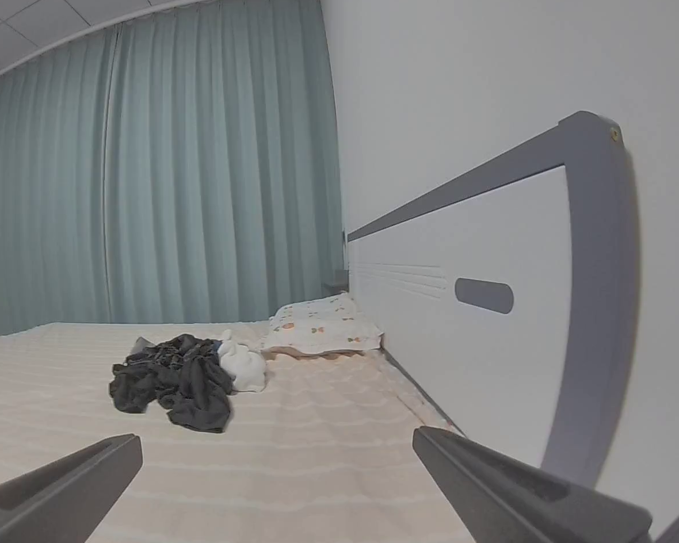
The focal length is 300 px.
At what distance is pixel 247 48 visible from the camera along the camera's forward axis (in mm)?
1833

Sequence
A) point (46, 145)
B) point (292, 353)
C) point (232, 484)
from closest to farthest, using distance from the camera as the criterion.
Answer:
point (232, 484) < point (292, 353) < point (46, 145)

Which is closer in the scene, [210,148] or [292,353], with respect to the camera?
[292,353]

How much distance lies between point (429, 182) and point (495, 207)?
241 millimetres

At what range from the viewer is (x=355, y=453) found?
0.467 meters

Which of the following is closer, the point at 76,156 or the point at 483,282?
the point at 483,282

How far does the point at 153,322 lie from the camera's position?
1.806 m

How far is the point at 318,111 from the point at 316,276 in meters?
1.135

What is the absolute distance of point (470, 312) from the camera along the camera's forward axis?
0.476m

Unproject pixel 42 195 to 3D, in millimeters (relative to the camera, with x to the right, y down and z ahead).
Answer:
(-2332, -676, 1609)

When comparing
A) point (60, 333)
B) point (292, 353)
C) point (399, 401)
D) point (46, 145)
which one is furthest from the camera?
point (46, 145)

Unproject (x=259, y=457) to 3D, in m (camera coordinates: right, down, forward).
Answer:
(-0.125, 0.319, 0.443)

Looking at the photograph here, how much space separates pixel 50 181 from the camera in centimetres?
161.7

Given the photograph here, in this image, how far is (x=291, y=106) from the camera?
6.244 feet

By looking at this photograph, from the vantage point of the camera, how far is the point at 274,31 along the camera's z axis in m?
1.855

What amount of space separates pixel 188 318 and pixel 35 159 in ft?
6.484

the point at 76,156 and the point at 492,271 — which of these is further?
the point at 76,156

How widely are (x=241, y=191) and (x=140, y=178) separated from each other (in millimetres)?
765

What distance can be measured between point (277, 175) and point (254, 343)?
1.231m

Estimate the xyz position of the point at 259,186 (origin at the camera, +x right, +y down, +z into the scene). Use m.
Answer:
(-0.511, -0.572, 1.890)

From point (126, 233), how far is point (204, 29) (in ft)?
5.590

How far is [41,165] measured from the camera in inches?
62.70

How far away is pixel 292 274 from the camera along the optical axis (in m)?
1.966
